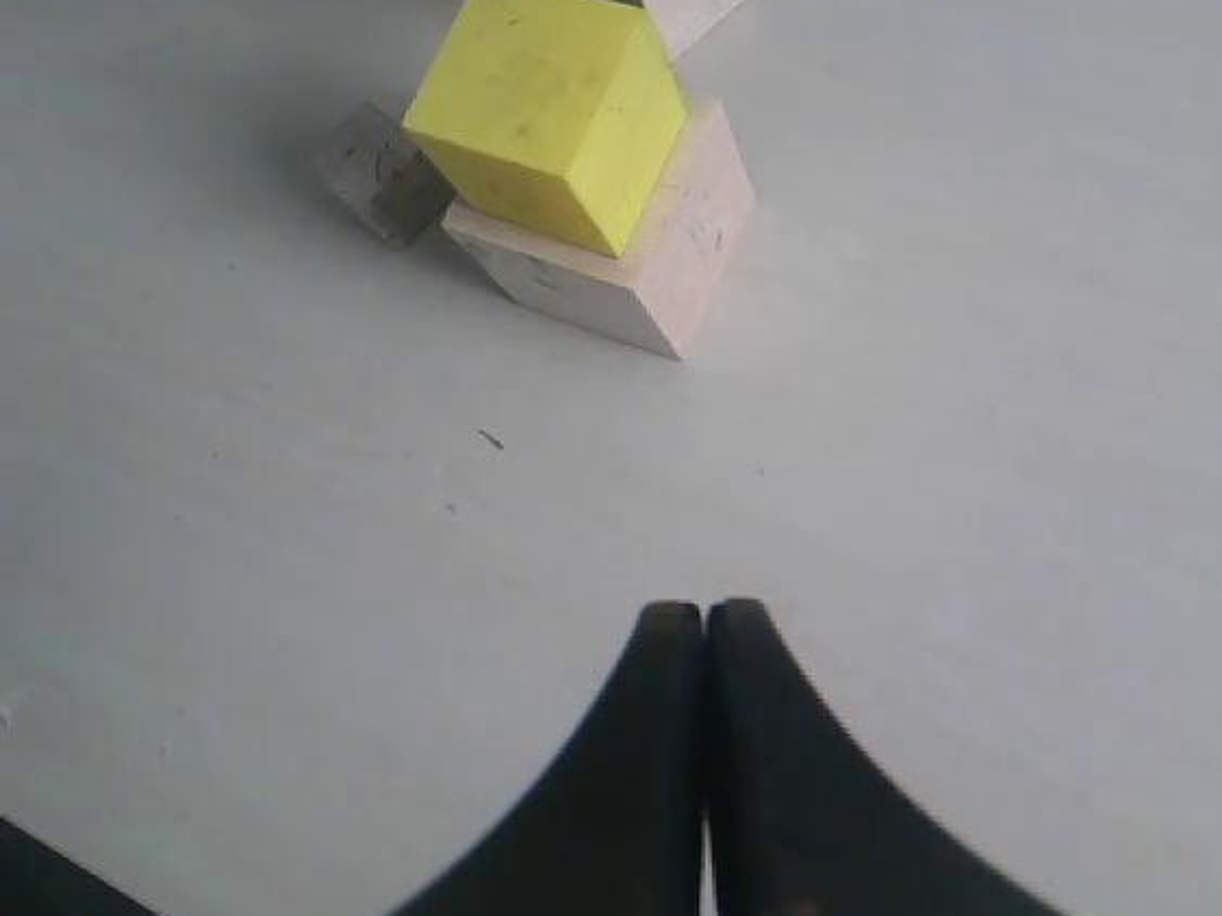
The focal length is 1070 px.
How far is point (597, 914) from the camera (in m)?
0.06
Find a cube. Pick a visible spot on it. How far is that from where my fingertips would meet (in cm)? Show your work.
Where the fingertips would meet: pixel (706, 684), depth ~ 12.0 cm
Cube: pixel (548, 109), depth ~ 32.3 cm
Ahead = object depth - fingertip depth = 32.3 - 12.0 = 20.3 cm
Right of the fingertips ~ -4.5 cm
Down from the fingertips ~ -11.6 cm
Straight-line distance = sqrt(ahead**2 + right**2 + down**2) = sqrt(20.3**2 + (-4.5)**2 + (-11.6)**2) = 23.8 cm
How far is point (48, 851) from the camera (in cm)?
43.6
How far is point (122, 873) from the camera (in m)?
0.43
